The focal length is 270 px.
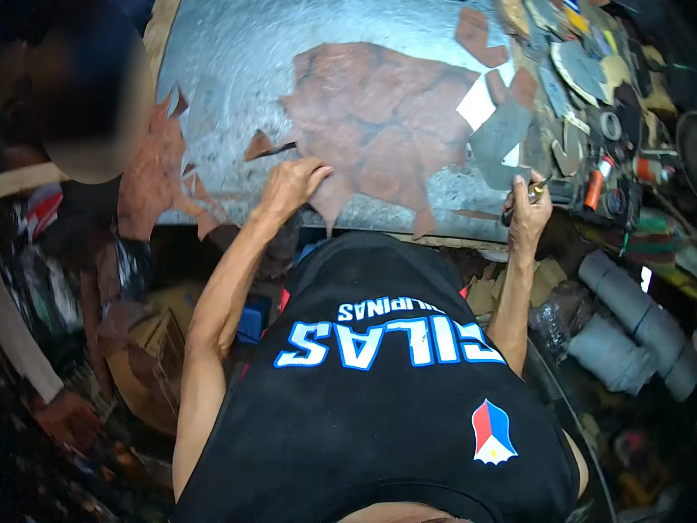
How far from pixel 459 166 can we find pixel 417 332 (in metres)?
0.336

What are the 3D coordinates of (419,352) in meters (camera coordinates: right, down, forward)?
(0.067, 0.085, 0.237)

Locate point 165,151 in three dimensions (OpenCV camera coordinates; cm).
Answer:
(-36.3, -21.9, 40.8)

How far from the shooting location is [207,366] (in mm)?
277

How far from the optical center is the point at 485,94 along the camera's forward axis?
396mm

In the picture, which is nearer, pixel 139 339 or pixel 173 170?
pixel 173 170

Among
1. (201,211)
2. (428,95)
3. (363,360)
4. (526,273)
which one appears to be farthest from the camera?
(201,211)

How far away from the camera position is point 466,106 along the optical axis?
16.10 inches

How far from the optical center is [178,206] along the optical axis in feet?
1.452

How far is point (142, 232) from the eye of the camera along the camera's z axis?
44.7 centimetres

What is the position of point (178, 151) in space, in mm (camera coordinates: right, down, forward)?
(-328, -214, 412)

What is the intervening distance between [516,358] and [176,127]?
74.5 cm

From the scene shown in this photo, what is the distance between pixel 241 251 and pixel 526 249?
421 millimetres

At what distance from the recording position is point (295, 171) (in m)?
0.369

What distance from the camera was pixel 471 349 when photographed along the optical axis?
228 millimetres

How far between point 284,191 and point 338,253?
129 mm

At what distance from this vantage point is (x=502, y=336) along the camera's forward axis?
0.377 metres

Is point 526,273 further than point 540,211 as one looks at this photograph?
Yes

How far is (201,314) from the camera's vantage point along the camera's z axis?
1.114 ft

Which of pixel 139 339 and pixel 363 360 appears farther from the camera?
pixel 139 339

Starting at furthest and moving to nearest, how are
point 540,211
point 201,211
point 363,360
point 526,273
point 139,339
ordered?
point 139,339 > point 201,211 > point 526,273 > point 540,211 > point 363,360

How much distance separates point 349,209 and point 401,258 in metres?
0.137

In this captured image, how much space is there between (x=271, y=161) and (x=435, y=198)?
298 mm
